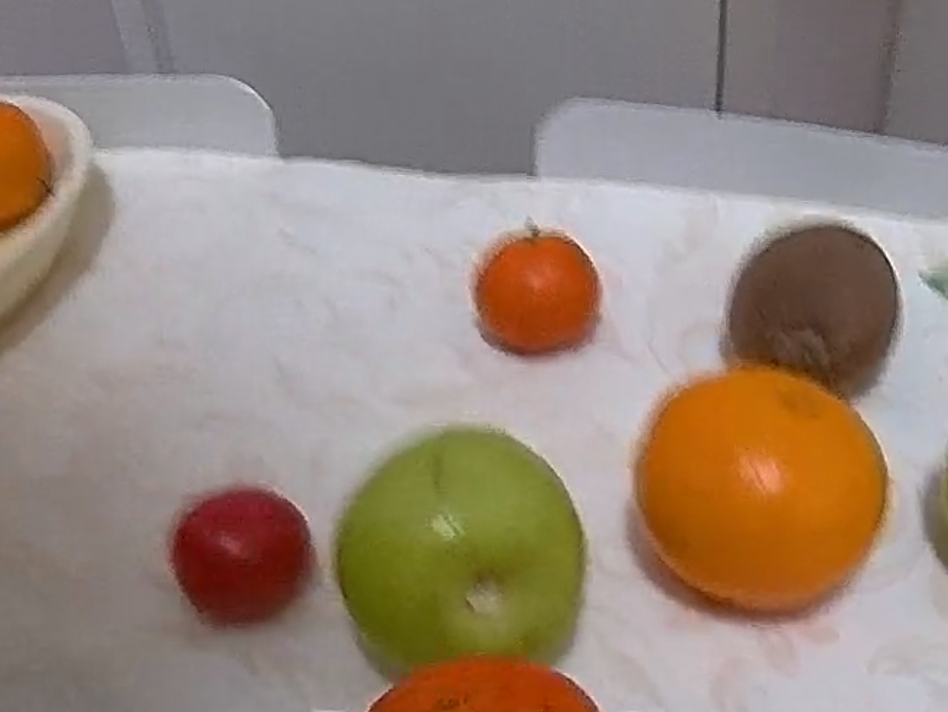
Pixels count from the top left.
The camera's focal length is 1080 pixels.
Measuring how far the kiwi is from the small tangerine near (534, 289), with the tape's end hooked on the kiwi, which way does the tape run across the photo: right or left?
Answer: left
Say the kiwi is blown leftward. Does it drift toward the edge or the middle of the image?
Answer: the middle
If you slide a card upward over the picture from the bottom, which of the red fruit near (243, 553) or the kiwi disappears sooner?
Answer: the red fruit
Would the claim 'the small tangerine near (534, 289) sits to the left of the red fruit near (243, 553) from the camera's view' be accurate?
Answer: no
